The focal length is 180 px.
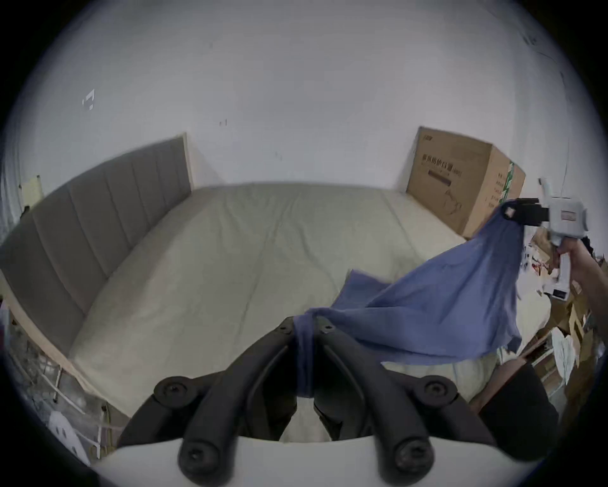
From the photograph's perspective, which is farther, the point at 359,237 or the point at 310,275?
the point at 359,237

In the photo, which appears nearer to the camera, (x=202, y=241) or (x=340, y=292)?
(x=340, y=292)

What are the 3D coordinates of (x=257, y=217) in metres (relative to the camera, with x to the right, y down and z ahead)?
(-0.188, -0.105, 0.697)

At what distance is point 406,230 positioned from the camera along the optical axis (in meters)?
0.68

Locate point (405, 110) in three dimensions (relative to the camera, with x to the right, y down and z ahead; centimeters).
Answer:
(65.3, -86.9, 83.4)

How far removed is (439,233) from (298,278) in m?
0.70

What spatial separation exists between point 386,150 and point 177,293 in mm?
1305

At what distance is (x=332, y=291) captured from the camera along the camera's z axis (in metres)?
0.42

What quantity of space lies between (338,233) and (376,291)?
0.879 ft

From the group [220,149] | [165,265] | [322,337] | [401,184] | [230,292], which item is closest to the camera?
[322,337]

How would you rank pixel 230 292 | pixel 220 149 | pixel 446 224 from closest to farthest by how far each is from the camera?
pixel 230 292
pixel 446 224
pixel 220 149

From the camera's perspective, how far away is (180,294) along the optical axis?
37.6cm

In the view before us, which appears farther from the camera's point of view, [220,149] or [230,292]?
[220,149]

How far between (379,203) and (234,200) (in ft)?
2.47

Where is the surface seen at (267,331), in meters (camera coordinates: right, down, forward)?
(-0.073, 0.175, 0.329)

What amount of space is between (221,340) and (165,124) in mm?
1297

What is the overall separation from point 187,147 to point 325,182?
935mm

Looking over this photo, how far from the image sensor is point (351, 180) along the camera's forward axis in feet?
3.69

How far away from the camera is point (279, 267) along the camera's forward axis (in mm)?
479

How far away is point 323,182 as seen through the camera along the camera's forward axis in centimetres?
112.2

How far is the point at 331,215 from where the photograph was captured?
74.2 cm

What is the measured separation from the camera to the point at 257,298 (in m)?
0.39

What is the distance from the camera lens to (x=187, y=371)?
235 mm
